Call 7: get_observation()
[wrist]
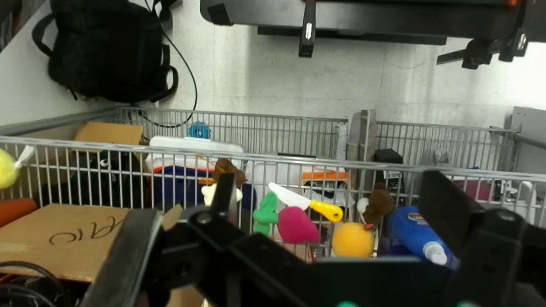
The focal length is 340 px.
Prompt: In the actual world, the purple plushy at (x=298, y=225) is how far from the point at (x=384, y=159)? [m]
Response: 0.583 m.

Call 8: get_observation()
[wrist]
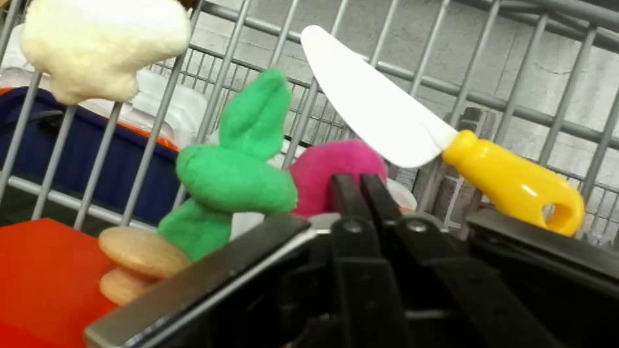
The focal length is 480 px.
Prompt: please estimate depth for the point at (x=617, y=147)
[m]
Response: 0.210 m.

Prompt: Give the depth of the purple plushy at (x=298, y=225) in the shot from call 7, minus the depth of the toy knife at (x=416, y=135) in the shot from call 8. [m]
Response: 0.346 m.

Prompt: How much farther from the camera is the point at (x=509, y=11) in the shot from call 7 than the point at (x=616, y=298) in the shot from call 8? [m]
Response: 0.336 m.

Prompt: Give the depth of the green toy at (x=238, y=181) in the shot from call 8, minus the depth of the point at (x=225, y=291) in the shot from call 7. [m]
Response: 0.047 m.

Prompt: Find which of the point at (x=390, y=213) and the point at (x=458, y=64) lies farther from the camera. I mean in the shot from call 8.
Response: The point at (x=458, y=64).

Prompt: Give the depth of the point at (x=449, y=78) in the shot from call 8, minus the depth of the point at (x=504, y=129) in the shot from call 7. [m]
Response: -0.194 m.

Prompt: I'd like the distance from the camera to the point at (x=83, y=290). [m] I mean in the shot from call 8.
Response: 0.150 m.

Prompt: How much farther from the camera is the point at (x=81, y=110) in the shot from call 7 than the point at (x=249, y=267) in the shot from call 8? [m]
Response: 0.969 m.

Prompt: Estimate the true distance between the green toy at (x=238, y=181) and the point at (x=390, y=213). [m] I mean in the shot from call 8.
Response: 0.050 m.

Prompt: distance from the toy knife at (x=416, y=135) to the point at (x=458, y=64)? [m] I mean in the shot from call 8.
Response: 0.788 m.

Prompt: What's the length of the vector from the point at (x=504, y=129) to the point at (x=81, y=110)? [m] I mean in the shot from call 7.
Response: 1.374 m.

